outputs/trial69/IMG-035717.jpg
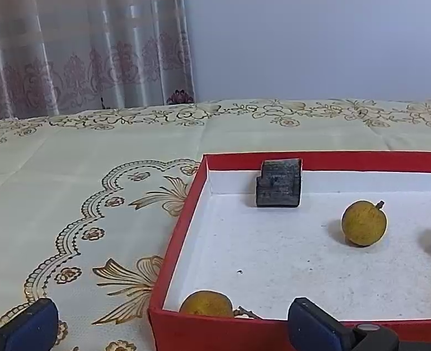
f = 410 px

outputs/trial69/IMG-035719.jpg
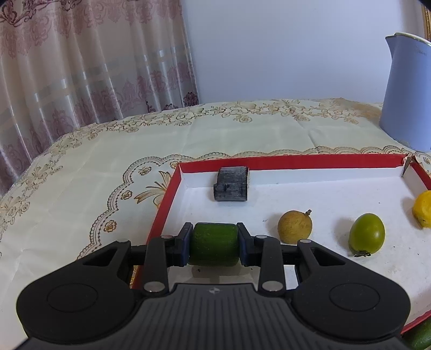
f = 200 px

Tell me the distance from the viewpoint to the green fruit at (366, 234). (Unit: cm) 12.5
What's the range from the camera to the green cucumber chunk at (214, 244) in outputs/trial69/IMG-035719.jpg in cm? 12.6
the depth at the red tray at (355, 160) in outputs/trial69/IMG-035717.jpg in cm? 32.9
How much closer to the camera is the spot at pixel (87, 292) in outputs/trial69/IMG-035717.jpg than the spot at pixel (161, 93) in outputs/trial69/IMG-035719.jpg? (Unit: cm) 78.7
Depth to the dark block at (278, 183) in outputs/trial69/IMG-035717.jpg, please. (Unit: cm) 30.2
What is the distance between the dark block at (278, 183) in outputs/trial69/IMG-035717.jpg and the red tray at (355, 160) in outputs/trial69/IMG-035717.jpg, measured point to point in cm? 7.7
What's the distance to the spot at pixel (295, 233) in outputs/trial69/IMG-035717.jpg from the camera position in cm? 28.2
